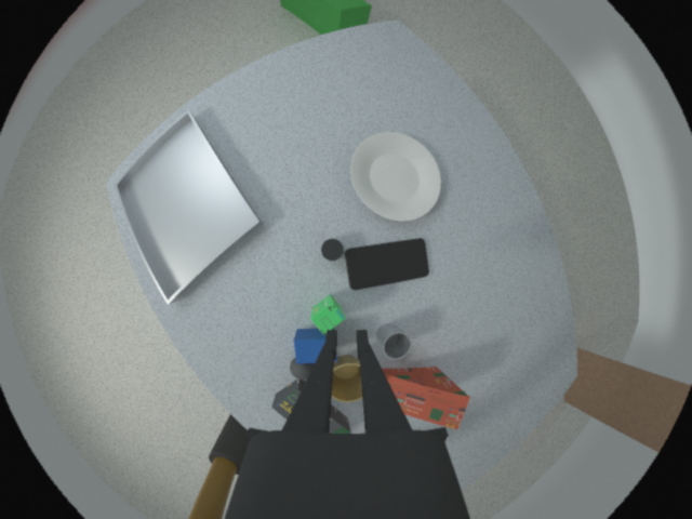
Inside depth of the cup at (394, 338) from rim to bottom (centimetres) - 5.1 cm
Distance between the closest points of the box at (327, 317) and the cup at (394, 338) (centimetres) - 7.3 cm
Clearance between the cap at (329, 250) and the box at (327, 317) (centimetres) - 5.4 cm
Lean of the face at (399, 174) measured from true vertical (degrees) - 90 degrees
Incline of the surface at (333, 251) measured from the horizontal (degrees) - 0 degrees
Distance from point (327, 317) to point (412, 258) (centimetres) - 17.7 cm
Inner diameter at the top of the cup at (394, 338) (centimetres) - 4.3 cm
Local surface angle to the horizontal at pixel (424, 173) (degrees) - 27 degrees
